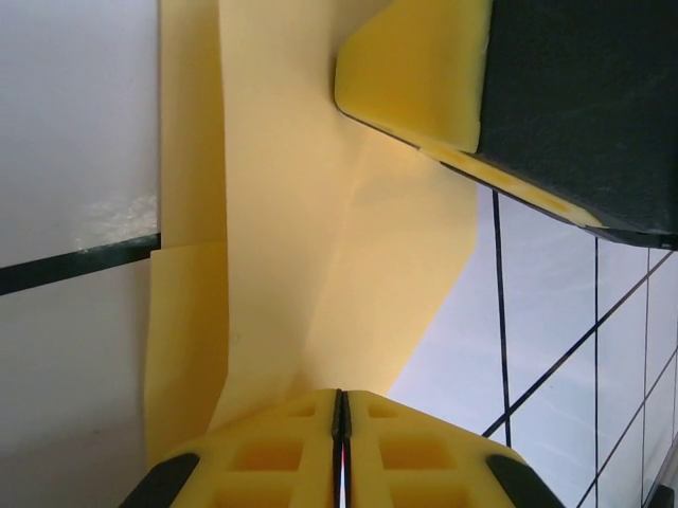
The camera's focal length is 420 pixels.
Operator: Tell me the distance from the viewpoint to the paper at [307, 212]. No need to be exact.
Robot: About 10 cm from the camera.
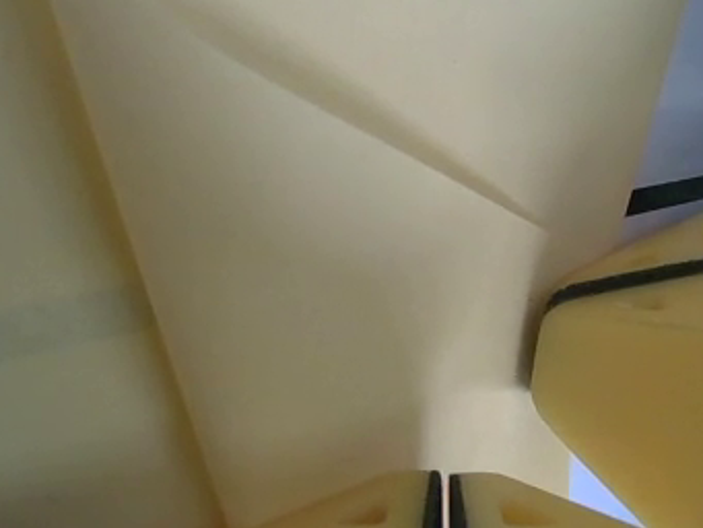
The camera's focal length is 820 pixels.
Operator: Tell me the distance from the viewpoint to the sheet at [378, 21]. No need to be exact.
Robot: About 8 cm from the camera.
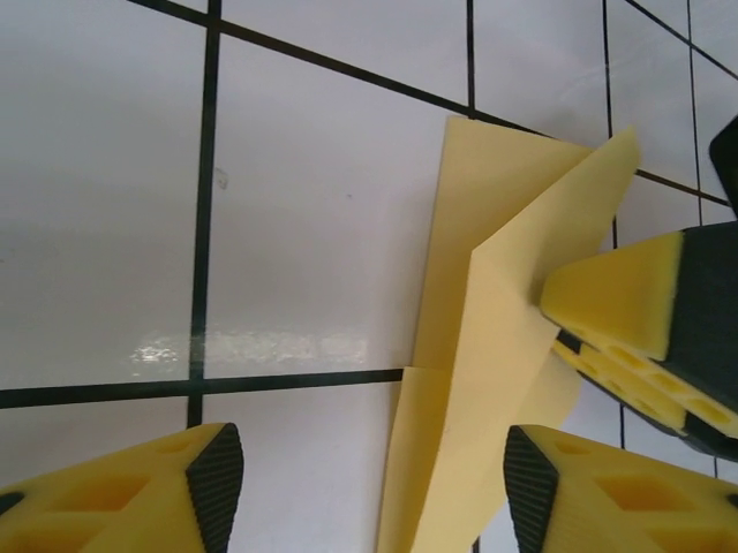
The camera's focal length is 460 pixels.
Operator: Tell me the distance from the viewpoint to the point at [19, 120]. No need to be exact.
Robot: About 10 cm from the camera.
